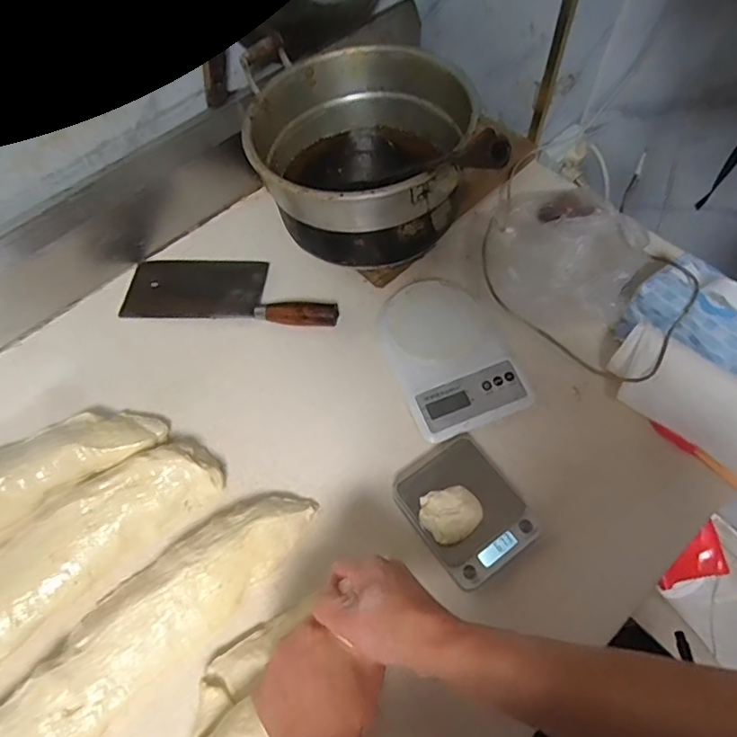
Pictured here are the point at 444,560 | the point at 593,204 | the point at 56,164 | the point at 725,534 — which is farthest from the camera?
the point at 725,534

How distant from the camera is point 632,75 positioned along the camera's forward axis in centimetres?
78.8

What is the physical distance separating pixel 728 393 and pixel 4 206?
839 mm

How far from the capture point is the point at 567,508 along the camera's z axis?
59.5 cm

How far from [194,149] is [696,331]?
67.0 centimetres

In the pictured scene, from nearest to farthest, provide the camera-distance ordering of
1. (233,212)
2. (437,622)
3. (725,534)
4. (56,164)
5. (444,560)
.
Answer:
(437,622)
(444,560)
(56,164)
(233,212)
(725,534)

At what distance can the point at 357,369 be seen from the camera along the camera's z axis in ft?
2.21

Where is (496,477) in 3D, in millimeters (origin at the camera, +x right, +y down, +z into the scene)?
(136, 116, 567)

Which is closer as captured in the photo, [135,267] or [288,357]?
[288,357]

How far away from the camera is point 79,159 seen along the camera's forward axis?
0.66 meters

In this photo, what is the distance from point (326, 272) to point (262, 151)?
178 millimetres

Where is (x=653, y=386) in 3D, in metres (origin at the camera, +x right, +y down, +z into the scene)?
(0.319, 0.020, 0.598)

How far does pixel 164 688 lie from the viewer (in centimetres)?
50.8

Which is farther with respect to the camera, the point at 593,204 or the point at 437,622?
the point at 593,204

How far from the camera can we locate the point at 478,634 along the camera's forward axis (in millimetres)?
340

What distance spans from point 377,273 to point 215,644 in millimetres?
474

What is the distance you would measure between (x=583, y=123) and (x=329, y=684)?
2.905ft

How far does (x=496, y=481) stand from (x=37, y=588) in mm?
472

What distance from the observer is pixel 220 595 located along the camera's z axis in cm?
51.7

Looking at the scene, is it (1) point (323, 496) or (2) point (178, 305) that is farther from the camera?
(2) point (178, 305)

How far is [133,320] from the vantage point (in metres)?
0.71

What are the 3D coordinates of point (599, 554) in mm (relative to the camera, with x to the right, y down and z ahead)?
(251, 202, 579)

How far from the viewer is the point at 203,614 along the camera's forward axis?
0.52 metres
